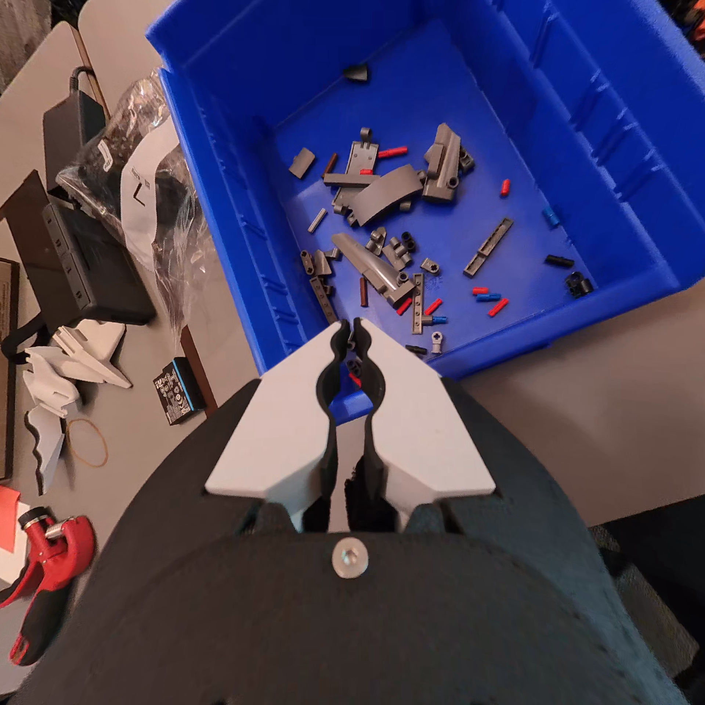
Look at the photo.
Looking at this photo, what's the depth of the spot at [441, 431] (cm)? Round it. 8 cm
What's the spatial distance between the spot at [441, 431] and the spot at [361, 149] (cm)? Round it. 26 cm
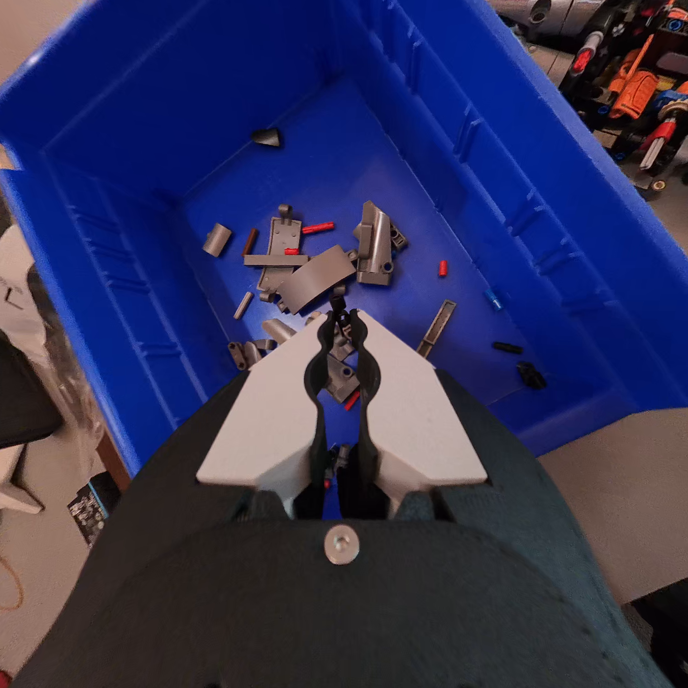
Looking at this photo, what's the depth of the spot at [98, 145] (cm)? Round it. 18 cm
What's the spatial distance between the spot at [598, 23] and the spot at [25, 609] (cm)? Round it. 58 cm
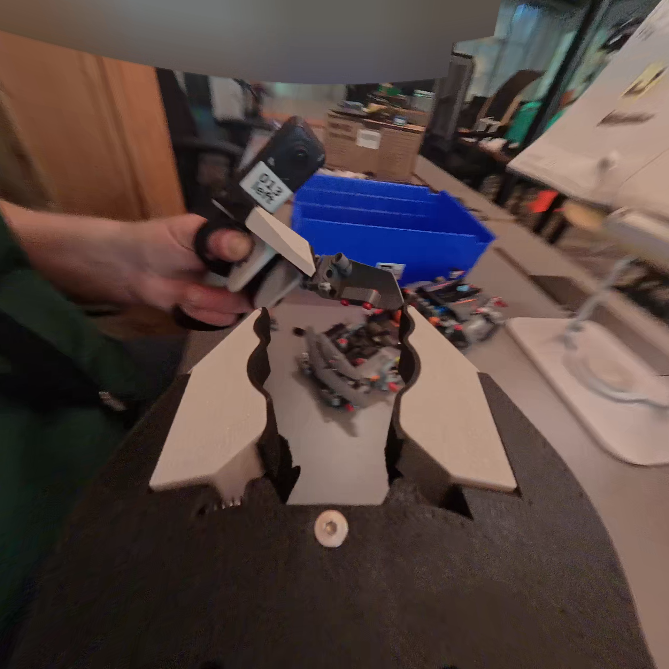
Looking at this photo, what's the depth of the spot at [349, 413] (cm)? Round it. 28 cm
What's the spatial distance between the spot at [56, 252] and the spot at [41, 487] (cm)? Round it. 19 cm
